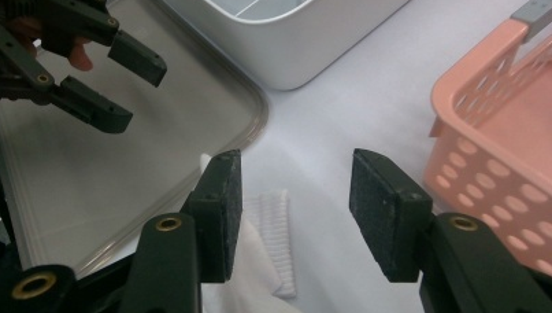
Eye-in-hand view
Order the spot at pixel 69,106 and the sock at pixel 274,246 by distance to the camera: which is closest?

The spot at pixel 69,106.

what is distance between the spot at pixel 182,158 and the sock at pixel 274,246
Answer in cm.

10.9 cm.

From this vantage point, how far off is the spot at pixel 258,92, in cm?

26.0 cm.

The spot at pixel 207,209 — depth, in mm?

71 mm.

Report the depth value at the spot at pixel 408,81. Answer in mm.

237 mm.

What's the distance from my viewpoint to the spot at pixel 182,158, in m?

0.249 m.

